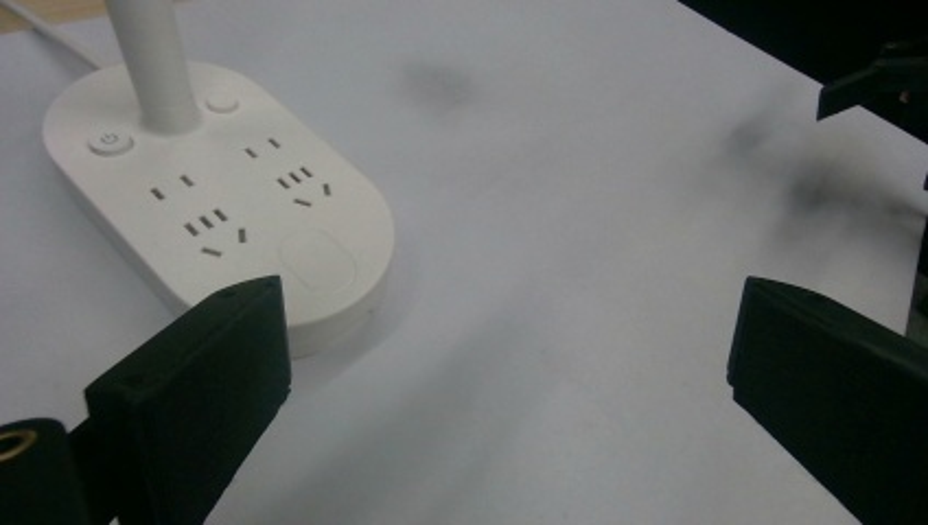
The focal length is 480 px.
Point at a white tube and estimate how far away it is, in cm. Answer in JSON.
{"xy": [163, 103], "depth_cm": 20.3}
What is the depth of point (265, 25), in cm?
33.2
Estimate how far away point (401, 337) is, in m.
0.22
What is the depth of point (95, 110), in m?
0.21
